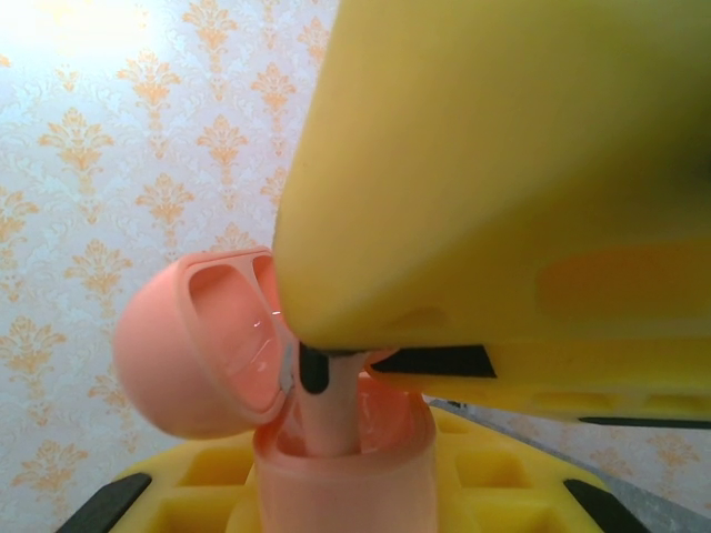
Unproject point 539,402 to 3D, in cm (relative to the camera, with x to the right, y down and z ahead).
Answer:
(2.5, 1.8, 5.7)

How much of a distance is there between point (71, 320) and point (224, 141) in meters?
0.24

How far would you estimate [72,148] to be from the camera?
1.313ft

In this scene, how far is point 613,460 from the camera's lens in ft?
2.13

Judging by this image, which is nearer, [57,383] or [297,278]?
[297,278]

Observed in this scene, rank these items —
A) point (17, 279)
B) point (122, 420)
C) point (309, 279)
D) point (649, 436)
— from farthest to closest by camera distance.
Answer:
point (649, 436) > point (122, 420) > point (17, 279) > point (309, 279)

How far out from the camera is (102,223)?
0.42 metres

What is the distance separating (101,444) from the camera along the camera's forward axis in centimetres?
44.9

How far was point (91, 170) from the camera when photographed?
413mm

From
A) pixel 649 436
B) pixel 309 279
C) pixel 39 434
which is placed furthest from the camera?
pixel 649 436

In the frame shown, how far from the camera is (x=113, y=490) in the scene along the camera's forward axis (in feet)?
0.20

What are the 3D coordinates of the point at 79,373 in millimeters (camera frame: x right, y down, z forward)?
(-267, 105, 427)

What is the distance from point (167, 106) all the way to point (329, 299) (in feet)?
1.58

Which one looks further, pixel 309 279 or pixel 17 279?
pixel 17 279

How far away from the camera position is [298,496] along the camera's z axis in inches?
1.96

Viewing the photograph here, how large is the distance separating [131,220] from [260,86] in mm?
215

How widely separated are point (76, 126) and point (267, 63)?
0.22m

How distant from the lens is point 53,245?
1.316 feet

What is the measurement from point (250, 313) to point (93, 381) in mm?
452

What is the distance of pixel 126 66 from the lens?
1.378 feet

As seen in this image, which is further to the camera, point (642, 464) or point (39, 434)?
point (642, 464)

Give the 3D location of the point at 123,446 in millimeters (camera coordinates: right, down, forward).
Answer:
(-242, 192, 464)
